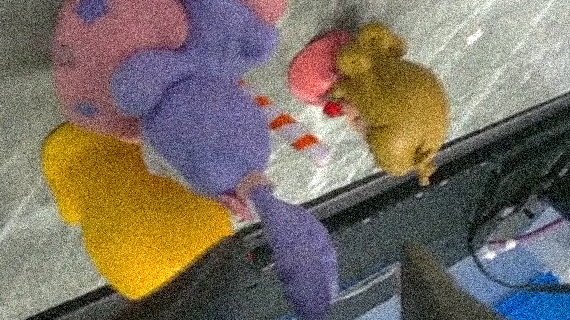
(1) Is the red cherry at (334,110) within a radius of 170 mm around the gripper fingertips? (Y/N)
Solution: Y.
